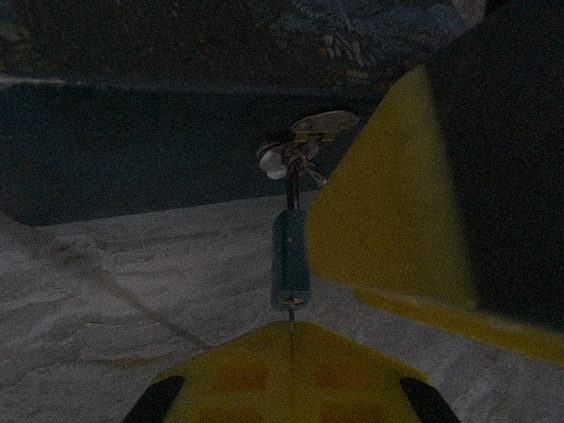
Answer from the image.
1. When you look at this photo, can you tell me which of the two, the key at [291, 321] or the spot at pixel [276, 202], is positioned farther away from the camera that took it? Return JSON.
{"result": "spot at pixel [276, 202]"}
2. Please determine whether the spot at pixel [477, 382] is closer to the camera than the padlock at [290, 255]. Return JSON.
{"result": false}
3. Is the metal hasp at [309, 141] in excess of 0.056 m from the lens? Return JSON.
{"result": true}
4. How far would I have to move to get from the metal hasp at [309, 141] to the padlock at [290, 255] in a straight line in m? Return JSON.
{"result_m": 0.034}
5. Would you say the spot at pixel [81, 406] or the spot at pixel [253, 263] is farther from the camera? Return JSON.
{"result": "spot at pixel [253, 263]"}
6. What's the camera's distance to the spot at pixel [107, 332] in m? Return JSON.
{"result_m": 0.111}
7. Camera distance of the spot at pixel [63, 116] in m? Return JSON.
{"result_m": 0.062}
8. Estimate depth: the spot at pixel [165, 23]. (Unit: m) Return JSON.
{"result_m": 0.067}
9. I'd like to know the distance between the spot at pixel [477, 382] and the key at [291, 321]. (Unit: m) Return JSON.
{"result_m": 0.143}
